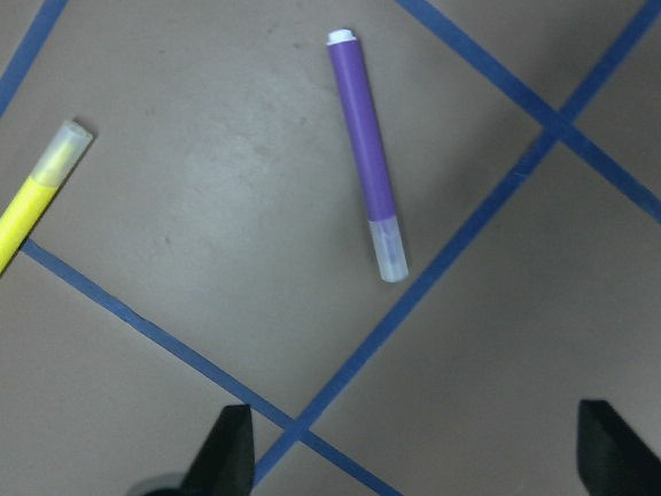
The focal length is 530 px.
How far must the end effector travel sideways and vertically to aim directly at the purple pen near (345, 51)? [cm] 2.5 left, 12.8 up
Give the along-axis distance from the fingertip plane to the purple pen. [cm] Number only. 11.1
